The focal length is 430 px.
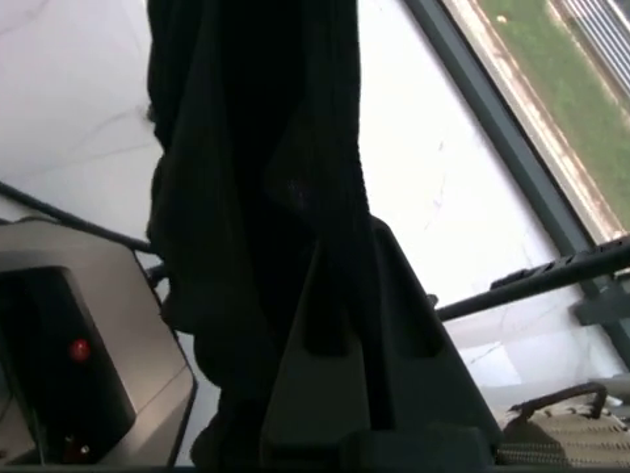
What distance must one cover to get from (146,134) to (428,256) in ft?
2.71

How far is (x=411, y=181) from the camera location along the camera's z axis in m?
1.28

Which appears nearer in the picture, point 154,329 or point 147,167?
point 154,329

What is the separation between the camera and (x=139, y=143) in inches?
42.81

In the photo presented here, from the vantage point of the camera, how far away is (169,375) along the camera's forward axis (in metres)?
0.66

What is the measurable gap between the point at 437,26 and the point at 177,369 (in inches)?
53.98

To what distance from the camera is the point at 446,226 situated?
4.128 ft

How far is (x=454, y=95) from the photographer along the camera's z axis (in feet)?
4.79

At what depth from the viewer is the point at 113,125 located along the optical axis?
1082 millimetres

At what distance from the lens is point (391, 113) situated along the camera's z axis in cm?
135.7

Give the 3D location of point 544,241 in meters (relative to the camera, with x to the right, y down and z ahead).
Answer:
(0.723, 0.014, 1.334)

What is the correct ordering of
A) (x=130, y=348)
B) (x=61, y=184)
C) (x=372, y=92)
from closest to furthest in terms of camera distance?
1. (x=130, y=348)
2. (x=61, y=184)
3. (x=372, y=92)

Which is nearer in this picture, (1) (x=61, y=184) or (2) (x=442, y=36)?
(1) (x=61, y=184)

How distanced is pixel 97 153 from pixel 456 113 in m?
1.10

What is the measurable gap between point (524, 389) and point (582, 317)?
1.005ft

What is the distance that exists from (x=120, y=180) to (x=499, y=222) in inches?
42.75

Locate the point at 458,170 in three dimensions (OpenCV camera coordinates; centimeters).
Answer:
(45.5, -21.1, 134.5)

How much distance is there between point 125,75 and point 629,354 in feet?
5.40

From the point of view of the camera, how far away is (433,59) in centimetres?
148.5

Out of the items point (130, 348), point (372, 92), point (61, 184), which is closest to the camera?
point (130, 348)

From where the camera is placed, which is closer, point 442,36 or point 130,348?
point 130,348

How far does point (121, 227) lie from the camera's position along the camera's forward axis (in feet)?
3.27

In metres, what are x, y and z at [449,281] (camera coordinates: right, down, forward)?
(0.378, 0.126, 1.195)
